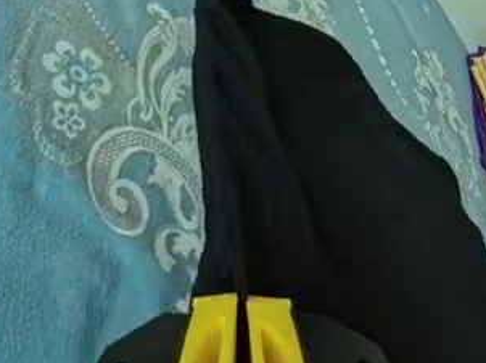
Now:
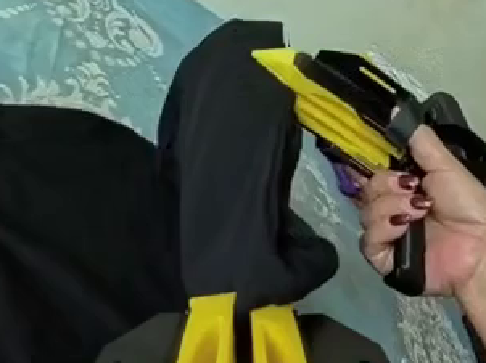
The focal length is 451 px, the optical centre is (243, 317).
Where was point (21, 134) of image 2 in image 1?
[276, 54]
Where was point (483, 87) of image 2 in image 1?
out of view
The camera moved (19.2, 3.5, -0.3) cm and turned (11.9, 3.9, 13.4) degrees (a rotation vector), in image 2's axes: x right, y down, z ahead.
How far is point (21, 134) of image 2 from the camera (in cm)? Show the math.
Match in image 1: (276, 54)
Lens distortion: too large to triangulate
Depth ≈ 42.6 cm
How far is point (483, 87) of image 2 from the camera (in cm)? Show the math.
Match in image 1: out of view, so can't triangulate
Depth ≈ 146.9 cm
